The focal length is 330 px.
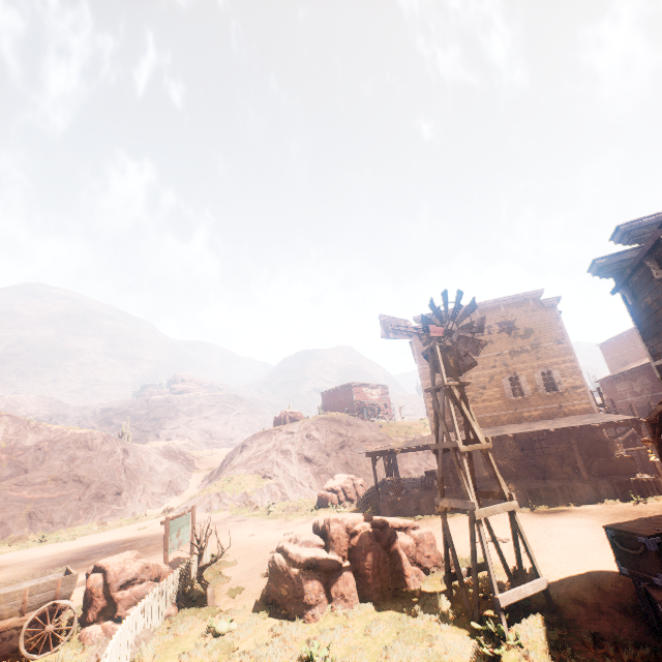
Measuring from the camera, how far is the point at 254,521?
23.2 m

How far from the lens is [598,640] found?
20.6ft

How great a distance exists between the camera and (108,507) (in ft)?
106

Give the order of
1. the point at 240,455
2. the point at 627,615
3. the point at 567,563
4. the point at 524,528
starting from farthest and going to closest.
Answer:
1. the point at 240,455
2. the point at 524,528
3. the point at 567,563
4. the point at 627,615

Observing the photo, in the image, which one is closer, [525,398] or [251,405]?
[525,398]

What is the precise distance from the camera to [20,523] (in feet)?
93.0

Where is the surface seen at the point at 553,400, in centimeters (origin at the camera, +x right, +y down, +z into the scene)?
(1442, 452, 2141)

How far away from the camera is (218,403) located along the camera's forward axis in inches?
2913

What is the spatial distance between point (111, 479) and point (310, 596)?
3616 cm

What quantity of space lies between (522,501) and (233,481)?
26.2 meters

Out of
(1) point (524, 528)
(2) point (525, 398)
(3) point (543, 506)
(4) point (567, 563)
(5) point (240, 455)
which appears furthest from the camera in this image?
(5) point (240, 455)

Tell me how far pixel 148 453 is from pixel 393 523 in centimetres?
4571

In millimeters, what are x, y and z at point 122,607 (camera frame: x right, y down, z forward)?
(-5756, 7641, 9141)

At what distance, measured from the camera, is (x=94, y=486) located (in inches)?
1320

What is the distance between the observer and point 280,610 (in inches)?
349

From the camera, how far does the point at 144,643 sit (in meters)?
7.89

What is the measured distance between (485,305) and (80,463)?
42074mm

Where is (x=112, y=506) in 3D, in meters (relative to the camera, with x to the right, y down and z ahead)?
(-21.65, 17.35, 32.75)

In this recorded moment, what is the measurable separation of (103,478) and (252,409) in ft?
138

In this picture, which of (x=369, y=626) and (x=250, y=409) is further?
(x=250, y=409)

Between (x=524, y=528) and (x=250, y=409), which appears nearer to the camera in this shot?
(x=524, y=528)

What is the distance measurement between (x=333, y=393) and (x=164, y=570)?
49.2 m

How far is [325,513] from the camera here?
22.5 m
